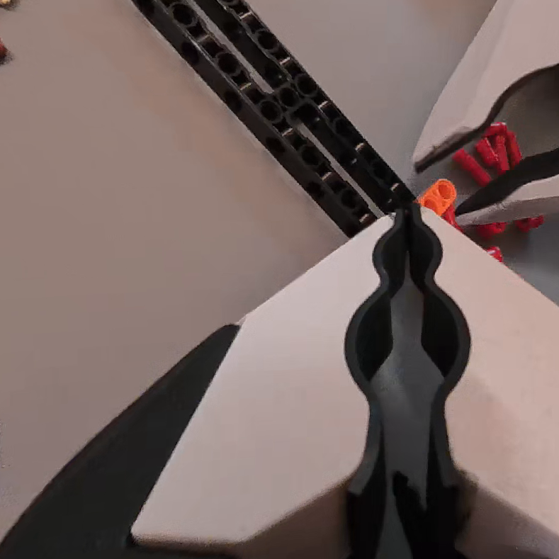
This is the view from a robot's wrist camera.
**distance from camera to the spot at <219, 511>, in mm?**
approx. 70 millimeters

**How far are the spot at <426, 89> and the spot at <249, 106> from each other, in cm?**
approx. 7.5 centimeters

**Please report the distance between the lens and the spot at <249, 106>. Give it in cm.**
approx. 15.8 centimeters

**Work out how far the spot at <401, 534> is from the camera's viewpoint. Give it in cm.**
approx. 14.8 centimeters

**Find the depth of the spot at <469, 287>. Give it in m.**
approx. 0.099 meters

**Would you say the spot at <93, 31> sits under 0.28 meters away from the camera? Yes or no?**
yes

